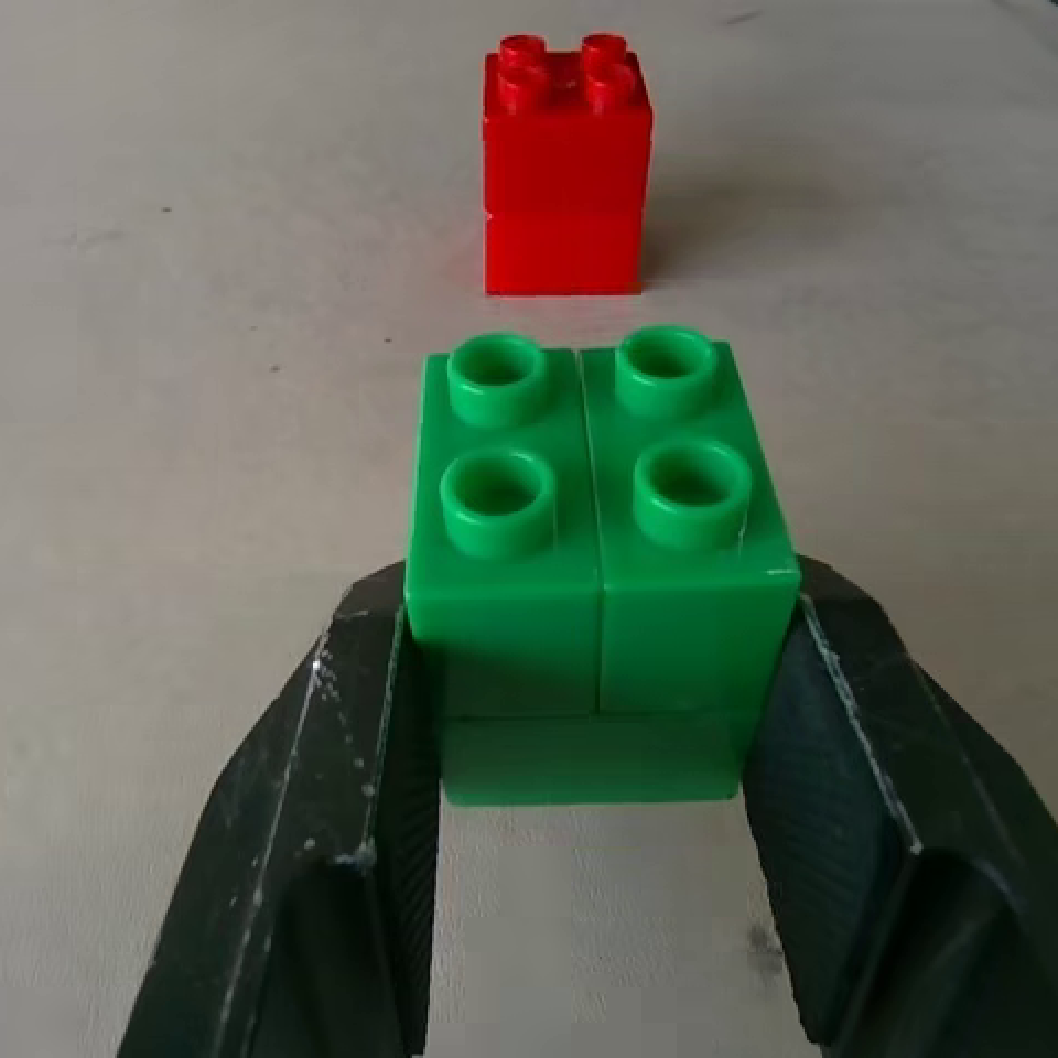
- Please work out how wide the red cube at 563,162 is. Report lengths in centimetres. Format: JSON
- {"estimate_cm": 3.2}
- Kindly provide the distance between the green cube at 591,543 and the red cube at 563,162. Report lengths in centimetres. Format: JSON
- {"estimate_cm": 11.9}
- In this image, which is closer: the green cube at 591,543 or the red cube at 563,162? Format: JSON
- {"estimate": "green cube"}
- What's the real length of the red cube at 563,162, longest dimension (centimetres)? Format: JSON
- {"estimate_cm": 4.9}
